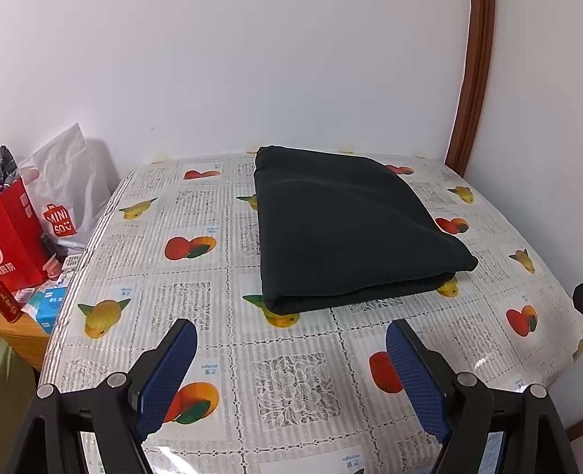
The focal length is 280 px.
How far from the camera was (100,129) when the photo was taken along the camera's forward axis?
53.0 cm

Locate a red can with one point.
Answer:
(4, 302)

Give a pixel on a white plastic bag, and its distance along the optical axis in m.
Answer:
(65, 187), 0.475 m

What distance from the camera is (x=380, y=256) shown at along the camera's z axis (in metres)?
0.324

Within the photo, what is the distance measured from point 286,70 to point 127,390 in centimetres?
65.3

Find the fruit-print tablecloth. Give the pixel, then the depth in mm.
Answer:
(287, 377), 257 mm

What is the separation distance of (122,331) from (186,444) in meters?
0.157

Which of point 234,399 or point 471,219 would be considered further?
point 471,219

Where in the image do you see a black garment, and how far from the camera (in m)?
[341,228], 0.359 m

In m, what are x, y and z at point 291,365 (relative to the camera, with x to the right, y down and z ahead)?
(-0.001, 0.134, 0.268)

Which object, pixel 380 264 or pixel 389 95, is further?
pixel 389 95

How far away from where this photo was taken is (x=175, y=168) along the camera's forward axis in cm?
59.4

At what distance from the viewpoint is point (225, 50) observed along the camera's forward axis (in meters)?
0.499

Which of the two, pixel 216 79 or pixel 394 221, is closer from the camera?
pixel 394 221

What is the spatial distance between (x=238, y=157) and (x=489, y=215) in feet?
2.030

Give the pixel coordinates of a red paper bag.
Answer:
[6, 241]

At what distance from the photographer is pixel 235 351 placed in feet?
0.903

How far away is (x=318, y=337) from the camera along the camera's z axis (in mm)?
297

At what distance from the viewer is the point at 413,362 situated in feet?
0.278

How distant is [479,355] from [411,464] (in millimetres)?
171

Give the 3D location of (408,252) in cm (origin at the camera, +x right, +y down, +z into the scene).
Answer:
(14.6, 1.9, 32.6)

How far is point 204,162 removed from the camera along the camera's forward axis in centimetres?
62.1
